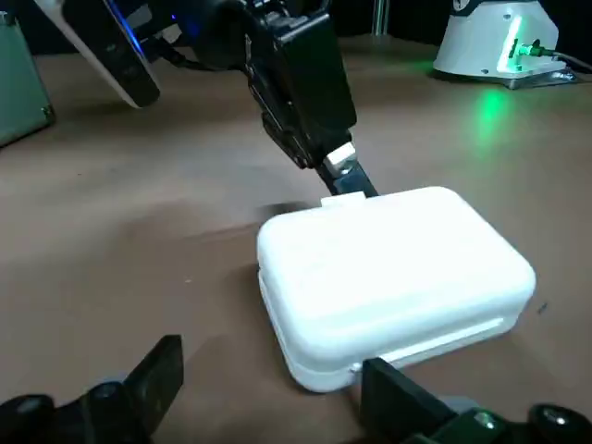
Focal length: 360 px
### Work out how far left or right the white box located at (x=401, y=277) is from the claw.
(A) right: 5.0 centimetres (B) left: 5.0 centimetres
A

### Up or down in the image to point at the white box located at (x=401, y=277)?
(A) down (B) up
B

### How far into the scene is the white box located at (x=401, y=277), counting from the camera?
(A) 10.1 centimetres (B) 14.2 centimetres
B

